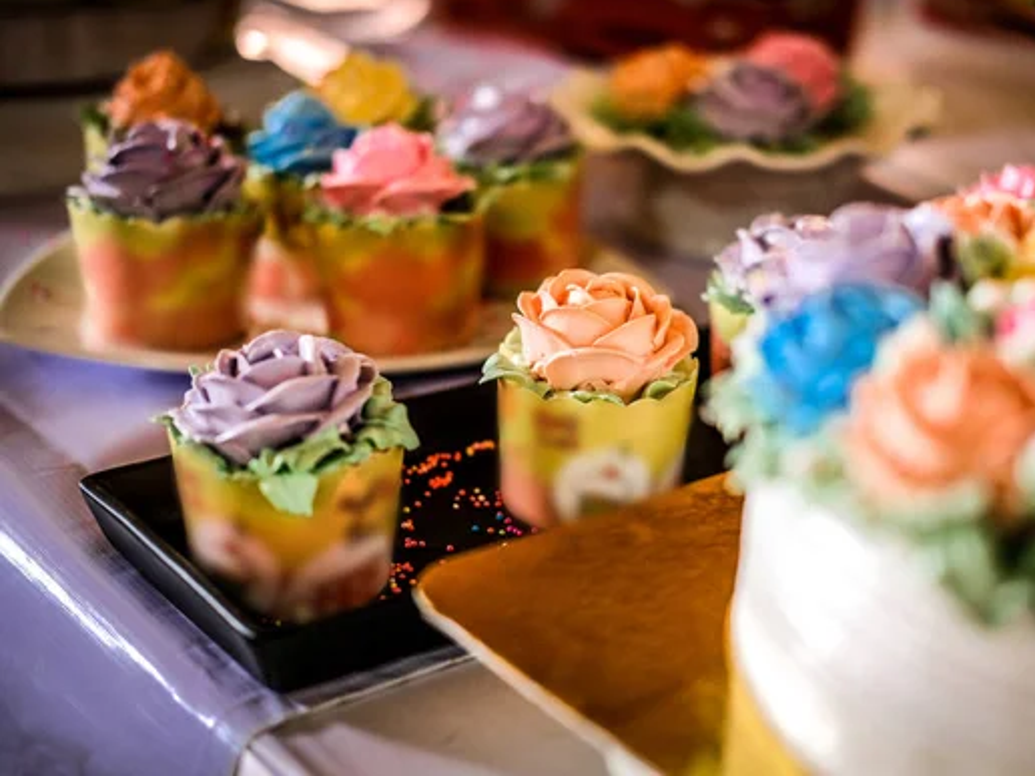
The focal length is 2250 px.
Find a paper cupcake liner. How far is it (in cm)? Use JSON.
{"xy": [293, 542], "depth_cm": 63.9}
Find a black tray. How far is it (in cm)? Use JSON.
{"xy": [418, 542], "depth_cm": 70.3}
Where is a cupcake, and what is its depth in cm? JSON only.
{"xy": [291, 474], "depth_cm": 62.8}
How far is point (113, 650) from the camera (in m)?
0.645
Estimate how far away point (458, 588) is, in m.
0.618
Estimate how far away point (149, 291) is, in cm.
80.5
